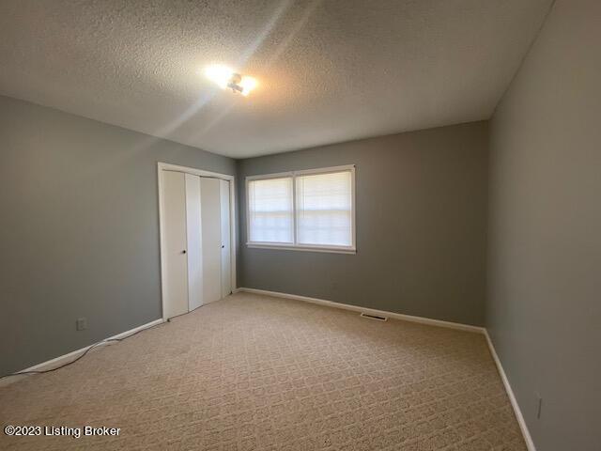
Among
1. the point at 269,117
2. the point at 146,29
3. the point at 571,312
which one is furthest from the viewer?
the point at 269,117

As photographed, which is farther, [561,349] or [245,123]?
[245,123]

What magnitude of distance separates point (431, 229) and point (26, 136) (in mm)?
4452

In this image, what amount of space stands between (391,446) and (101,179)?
3665 mm

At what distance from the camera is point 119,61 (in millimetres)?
1756

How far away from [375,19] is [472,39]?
69 cm

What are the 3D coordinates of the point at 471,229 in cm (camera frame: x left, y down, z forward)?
(-208, 5, 301)

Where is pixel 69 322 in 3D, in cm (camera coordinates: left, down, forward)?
(240, 101, 258)

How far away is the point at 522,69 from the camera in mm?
1773

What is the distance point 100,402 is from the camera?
1951 mm

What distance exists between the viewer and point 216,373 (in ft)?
7.56

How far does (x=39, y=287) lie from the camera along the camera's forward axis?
2.38m

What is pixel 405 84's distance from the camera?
2.11 metres

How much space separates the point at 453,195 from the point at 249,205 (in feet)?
10.9

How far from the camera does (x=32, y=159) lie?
2.36 metres

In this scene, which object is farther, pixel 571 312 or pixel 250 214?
pixel 250 214

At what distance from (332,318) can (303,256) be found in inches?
44.4

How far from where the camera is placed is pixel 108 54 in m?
1.67

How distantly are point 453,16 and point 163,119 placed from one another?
281cm

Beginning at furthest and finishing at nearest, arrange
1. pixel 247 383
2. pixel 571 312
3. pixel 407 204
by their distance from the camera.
pixel 407 204, pixel 247 383, pixel 571 312

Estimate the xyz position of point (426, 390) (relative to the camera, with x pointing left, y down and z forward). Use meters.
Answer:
(-1.04, 1.35, 2.04)

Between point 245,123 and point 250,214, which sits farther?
point 250,214

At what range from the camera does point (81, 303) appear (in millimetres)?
2664
